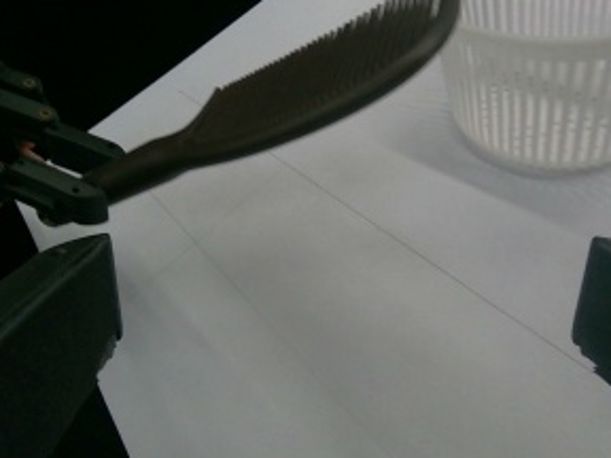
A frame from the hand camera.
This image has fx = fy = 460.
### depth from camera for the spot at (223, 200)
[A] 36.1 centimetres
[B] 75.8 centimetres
A

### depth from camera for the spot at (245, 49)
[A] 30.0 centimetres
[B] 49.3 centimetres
B

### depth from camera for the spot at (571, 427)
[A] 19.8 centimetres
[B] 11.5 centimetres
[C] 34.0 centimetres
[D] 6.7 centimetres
A

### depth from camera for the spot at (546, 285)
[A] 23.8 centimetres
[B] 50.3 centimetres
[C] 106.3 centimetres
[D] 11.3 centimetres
A

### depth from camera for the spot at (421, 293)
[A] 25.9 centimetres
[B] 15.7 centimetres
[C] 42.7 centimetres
A

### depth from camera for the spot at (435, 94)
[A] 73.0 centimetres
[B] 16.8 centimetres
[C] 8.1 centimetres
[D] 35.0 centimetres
D

